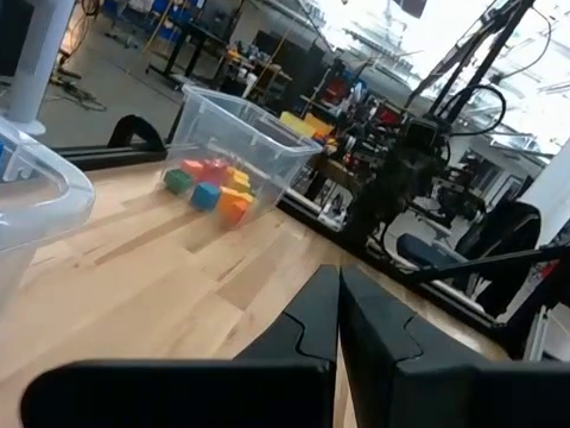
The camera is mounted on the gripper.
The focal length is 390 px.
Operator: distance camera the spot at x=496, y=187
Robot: It's about 470.2 centimeters away.
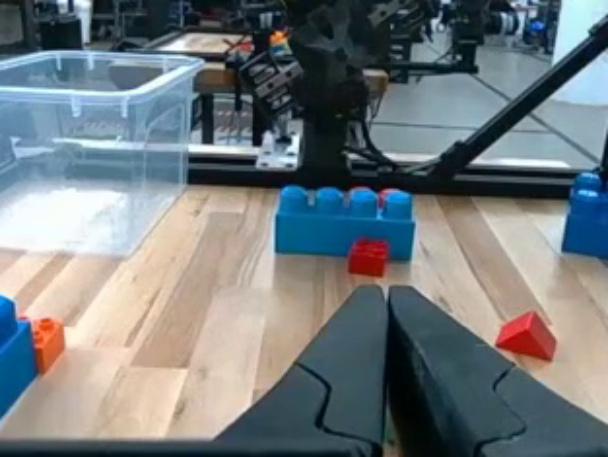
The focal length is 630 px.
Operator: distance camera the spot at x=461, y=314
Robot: It's about 48.7 centimeters away.
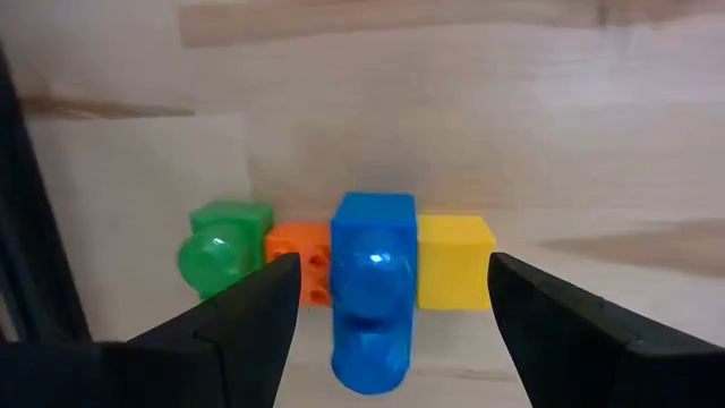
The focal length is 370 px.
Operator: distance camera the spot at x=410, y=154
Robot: It's about 16.5 centimeters away.
